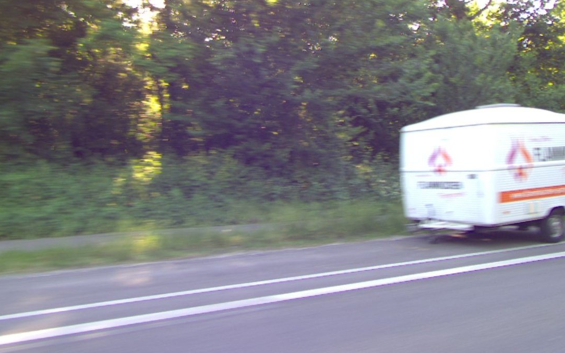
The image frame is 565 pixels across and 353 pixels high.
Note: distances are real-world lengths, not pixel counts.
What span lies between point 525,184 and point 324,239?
3.67m

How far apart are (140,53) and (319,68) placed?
535 cm

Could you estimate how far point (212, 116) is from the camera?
13.9 metres

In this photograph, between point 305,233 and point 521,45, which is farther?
point 521,45

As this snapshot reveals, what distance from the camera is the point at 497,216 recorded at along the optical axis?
902 centimetres

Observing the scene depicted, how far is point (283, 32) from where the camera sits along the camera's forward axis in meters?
15.2

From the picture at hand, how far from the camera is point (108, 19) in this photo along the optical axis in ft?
43.2

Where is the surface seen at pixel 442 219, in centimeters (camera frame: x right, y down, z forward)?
(294, 76, 970)

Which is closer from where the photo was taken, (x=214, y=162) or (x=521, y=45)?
(x=214, y=162)

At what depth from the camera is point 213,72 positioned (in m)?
16.1

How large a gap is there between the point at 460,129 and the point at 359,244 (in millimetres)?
2636

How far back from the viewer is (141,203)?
12.0 meters

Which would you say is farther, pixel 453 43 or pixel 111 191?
pixel 453 43

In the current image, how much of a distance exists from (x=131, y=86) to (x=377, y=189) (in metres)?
9.42

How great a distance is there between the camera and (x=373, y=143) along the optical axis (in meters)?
25.2

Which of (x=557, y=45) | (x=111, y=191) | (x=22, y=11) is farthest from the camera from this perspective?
(x=557, y=45)

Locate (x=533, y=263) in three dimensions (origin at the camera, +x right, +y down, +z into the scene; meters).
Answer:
(3.49, 1.16, 7.43)

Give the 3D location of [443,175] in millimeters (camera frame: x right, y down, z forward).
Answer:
(2920, -24, 9530)

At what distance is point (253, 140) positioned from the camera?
15102mm

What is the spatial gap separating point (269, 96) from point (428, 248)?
7.22 meters

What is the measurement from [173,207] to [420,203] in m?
6.12

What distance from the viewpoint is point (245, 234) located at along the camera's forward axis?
9523mm

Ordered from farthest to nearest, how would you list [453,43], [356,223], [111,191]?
[453,43] → [111,191] → [356,223]
